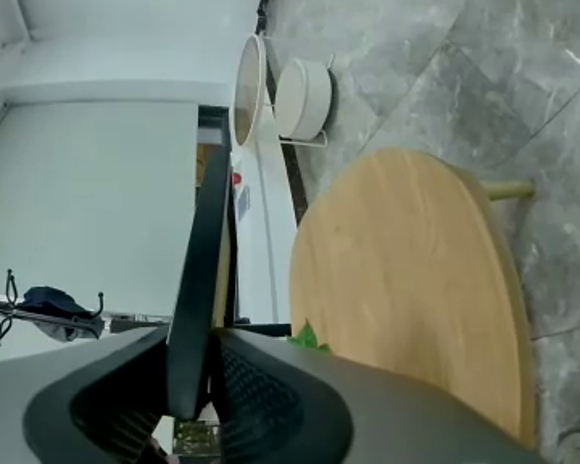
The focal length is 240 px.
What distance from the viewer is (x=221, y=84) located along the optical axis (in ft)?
5.780

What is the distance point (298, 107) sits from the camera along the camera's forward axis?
1193 millimetres

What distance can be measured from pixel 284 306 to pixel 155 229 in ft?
2.788

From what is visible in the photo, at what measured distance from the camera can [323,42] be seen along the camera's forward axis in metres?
1.273

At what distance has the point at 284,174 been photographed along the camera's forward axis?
1563 millimetres

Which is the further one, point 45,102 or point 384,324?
point 45,102

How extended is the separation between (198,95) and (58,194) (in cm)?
137.5

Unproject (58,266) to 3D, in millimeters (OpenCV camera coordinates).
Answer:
(-1267, 233, 977)

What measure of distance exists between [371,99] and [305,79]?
33.4 cm

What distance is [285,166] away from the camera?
1603 millimetres

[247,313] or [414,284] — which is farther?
[247,313]

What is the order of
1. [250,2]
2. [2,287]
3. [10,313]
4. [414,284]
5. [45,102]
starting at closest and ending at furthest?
[414,284] < [10,313] < [2,287] < [45,102] < [250,2]

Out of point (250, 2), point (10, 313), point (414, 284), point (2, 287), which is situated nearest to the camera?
point (414, 284)

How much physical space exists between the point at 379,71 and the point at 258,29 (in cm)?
199.3

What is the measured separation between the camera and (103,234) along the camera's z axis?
1.156m

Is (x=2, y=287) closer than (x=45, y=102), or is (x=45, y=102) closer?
(x=2, y=287)

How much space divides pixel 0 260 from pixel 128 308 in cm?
92.0

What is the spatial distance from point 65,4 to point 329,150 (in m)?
2.959

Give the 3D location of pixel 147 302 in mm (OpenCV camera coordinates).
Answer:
(-729, 395, 1139)

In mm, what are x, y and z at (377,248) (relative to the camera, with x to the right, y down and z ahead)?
(131, 25, 386)

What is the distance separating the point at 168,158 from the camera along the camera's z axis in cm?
151.2

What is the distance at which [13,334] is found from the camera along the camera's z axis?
741mm

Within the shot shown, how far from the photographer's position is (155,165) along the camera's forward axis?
1.457m
